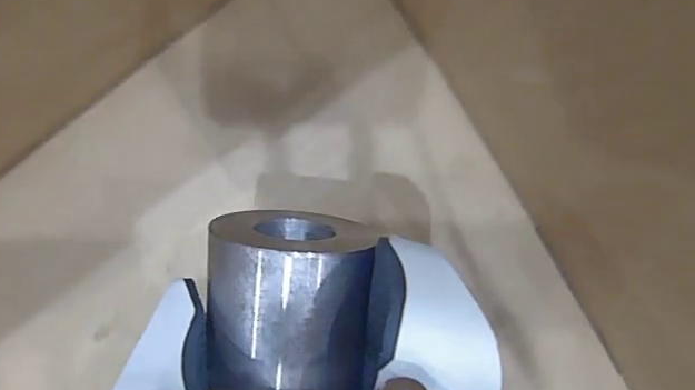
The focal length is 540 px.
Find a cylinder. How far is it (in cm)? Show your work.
Position in the image: (290, 281)
Endpoints: (209, 335), (364, 344)
Size in pixels = √((364 - 209)² + (344 - 335)²) = 155 px
True size ≈ 3.3 cm
Distance from the camera = focal length × true size / size in pixels = 540 × 3.3 / 155 = 11.5 cm
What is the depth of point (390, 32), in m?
0.17
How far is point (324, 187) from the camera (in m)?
0.18
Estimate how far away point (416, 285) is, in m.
0.10
